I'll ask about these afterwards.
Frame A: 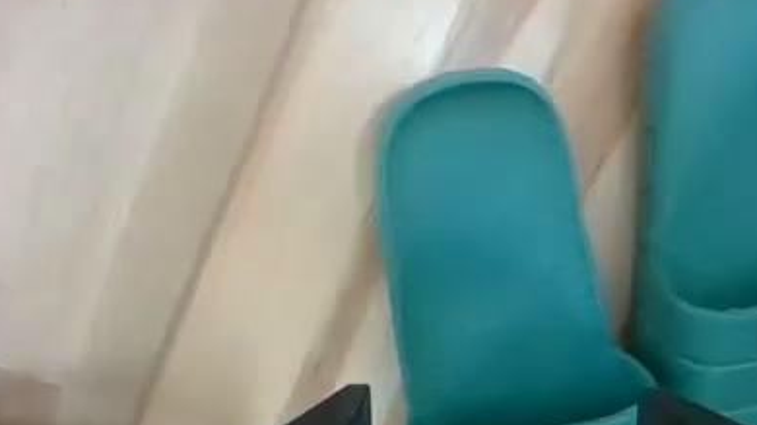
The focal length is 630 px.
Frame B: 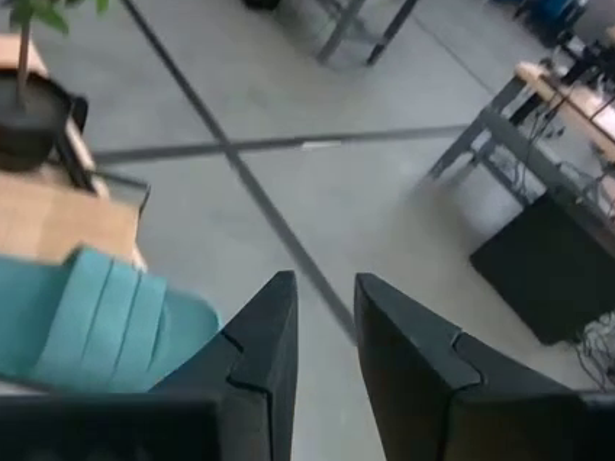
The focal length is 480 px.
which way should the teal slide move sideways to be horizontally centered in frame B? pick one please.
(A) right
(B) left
A

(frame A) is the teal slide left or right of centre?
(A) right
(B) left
A

